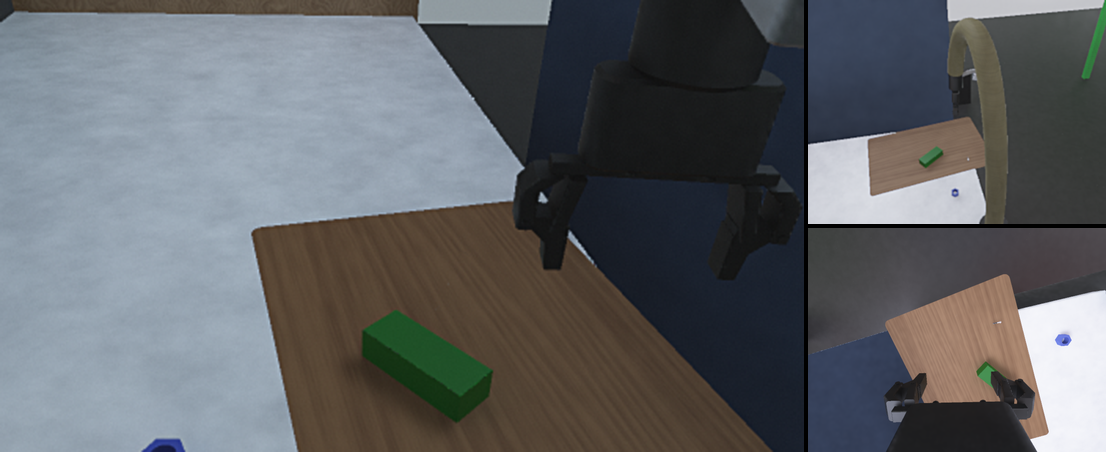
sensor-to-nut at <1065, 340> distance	306 mm
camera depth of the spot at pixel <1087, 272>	1070 mm
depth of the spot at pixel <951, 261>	1057 mm
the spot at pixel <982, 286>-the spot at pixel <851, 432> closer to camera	the spot at pixel <982, 286>
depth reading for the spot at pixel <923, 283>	1099 mm
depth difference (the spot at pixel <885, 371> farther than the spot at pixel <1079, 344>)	376 mm
